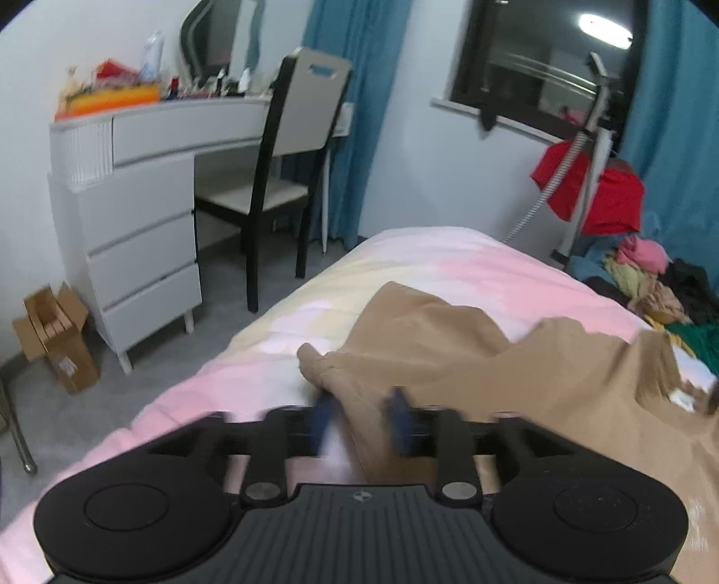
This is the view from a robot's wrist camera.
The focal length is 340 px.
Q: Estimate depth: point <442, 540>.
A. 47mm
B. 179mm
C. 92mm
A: A
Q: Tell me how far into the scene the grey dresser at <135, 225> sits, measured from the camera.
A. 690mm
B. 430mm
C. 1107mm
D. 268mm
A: A
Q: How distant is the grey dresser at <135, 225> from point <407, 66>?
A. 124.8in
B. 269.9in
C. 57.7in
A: C
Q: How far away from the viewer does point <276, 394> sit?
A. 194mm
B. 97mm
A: A
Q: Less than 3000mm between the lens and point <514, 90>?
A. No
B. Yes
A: B
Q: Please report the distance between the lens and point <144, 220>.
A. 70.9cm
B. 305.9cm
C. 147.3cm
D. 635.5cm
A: A
